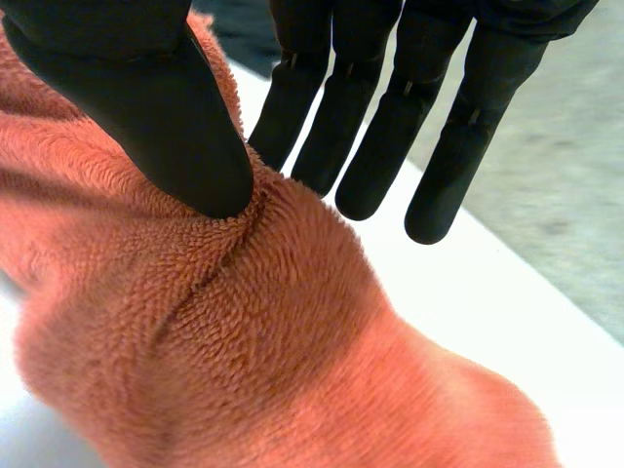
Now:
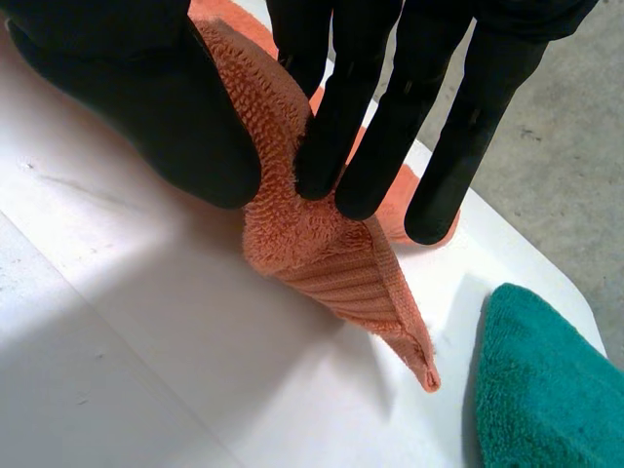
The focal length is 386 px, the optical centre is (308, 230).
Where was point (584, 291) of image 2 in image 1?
out of view
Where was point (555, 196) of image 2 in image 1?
out of view
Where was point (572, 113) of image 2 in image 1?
out of view
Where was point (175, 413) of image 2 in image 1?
out of view
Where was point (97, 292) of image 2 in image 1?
out of view
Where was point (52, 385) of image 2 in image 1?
out of view
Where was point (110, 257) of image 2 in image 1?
out of view
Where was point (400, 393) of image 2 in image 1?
out of view
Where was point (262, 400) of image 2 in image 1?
out of view
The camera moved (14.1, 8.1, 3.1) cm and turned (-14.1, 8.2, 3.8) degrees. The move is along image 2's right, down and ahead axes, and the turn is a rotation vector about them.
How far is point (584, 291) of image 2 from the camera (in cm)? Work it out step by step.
In image 1: out of view, so can't triangulate
Depth ≈ 57.0 cm
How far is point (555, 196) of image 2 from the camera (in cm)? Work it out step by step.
In image 1: out of view, so can't triangulate
Depth ≈ 54.4 cm
